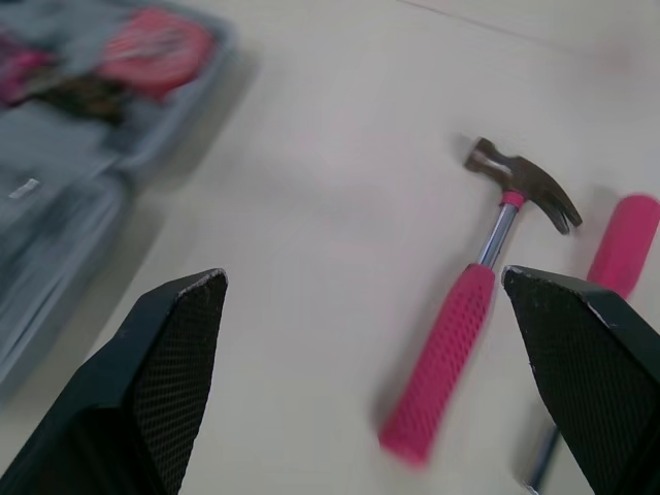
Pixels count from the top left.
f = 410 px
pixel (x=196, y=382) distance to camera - 8 centimeters
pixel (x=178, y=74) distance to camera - 23 centimeters
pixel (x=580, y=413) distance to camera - 7 centimeters
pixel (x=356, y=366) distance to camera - 20 centimeters
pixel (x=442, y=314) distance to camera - 21 centimeters
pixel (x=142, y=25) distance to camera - 25 centimeters
